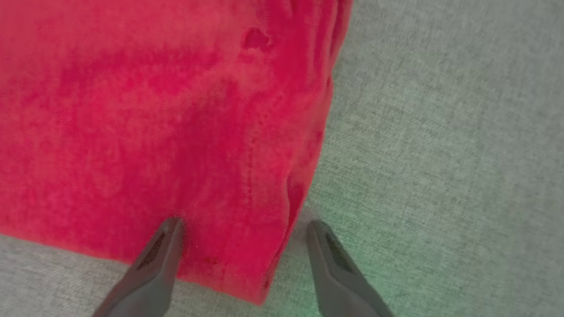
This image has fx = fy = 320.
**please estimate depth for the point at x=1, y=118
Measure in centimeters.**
8.4 centimetres.

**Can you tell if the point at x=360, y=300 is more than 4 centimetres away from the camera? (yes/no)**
Yes.

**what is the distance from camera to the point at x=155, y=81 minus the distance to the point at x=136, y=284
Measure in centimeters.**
2.3 centimetres.

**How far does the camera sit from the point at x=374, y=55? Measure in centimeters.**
11.5 centimetres.

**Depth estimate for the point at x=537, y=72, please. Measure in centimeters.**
13.2 centimetres.

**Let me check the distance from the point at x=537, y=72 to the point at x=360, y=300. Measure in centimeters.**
11.8 centimetres.

